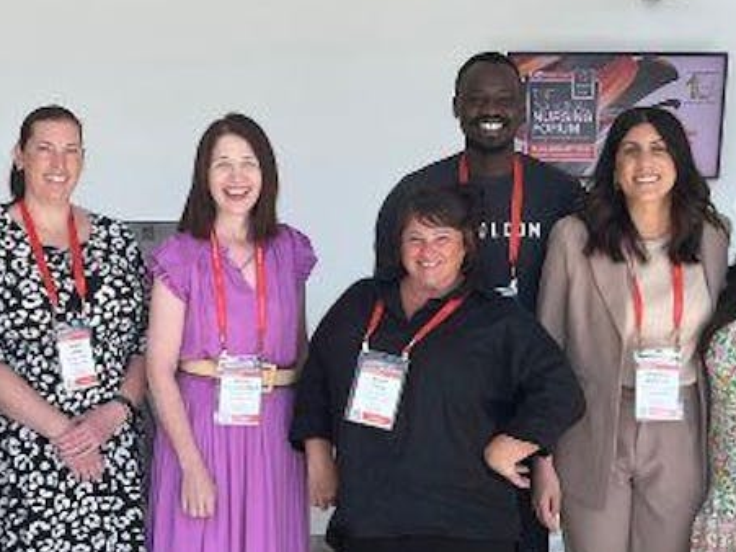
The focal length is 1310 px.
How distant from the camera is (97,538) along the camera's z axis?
295cm

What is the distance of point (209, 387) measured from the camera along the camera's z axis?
9.86ft

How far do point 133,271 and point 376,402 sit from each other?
0.71 meters

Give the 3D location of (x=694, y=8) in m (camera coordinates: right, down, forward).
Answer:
(1.36, -1.12, 5.81)

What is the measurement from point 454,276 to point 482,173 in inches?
16.6

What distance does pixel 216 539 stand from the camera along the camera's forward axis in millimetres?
2998

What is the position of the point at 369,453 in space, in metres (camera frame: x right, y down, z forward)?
(0.00, 0.38, 2.81)

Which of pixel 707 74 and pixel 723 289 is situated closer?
pixel 723 289

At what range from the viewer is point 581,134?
5.75m

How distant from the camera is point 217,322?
2980 mm

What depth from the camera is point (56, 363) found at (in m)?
2.93

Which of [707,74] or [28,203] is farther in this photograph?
[707,74]

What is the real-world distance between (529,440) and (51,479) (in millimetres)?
1075

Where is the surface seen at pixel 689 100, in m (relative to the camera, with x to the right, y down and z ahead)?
(1.33, -0.73, 5.75)

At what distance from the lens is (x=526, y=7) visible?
5.79 meters

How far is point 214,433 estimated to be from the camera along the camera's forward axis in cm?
301

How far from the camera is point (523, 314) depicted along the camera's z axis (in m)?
2.84

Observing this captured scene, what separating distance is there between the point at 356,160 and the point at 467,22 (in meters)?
0.75

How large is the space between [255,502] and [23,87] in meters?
3.17

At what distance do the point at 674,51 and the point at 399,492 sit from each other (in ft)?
11.6
